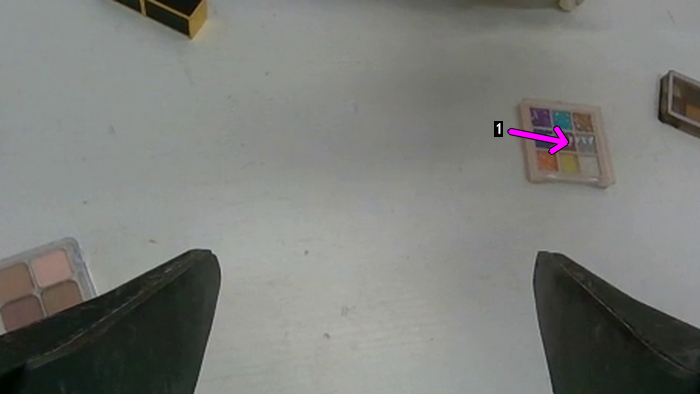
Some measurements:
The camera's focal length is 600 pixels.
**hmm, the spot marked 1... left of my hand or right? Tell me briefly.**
My answer: right.

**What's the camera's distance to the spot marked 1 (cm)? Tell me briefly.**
47.7 cm.

